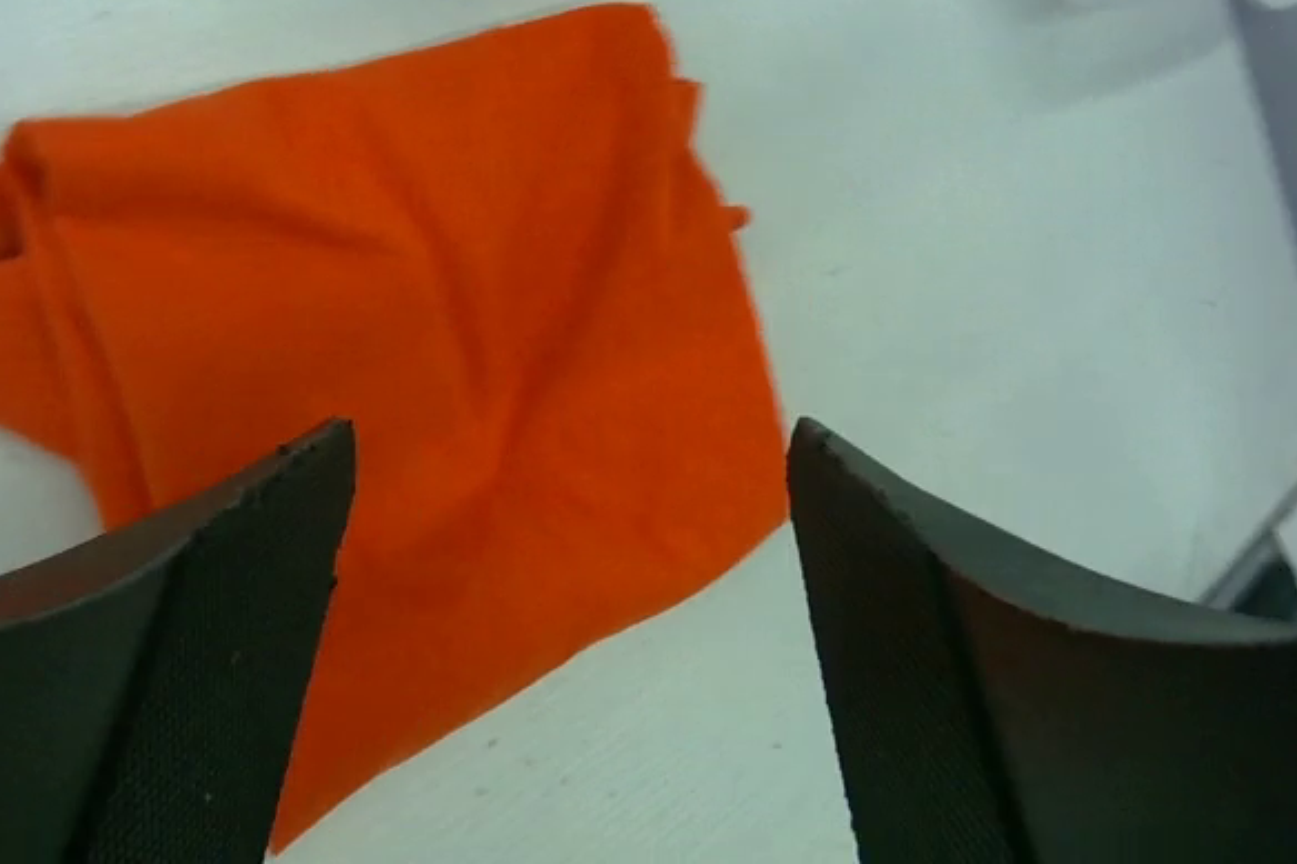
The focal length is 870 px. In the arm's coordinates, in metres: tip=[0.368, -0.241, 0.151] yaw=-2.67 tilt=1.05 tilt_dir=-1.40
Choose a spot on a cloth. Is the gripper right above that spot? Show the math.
Cloth: at (458, 247)
Where the gripper would land: (393, 471)
Error right in the image ≈ 0.015 m
Error up in the image ≈ 0.065 m
Image right, in the arm's axes = (cos(yaw), sin(yaw)) = (cos(-2.67), sin(-2.67)) = (-0.891, -0.454)
Image up, in the arm's axes = (-sin(yaw), cos(yaw)) = (0.454, -0.891)
Move = error right × image right + error up × image up = 0.015 × (-0.891, -0.454) + 0.065 × (0.454, -0.891) = (0.016, -0.065) m
Target = tip + move = (0.368, -0.241) + (0.016, -0.065) = (0.384, -0.306) m
Distance to move = √(0.016² + (-0.065)²) = 0.067 m
Lined up (within 0.02 m)? 0.067 ≥ 0.02, so no
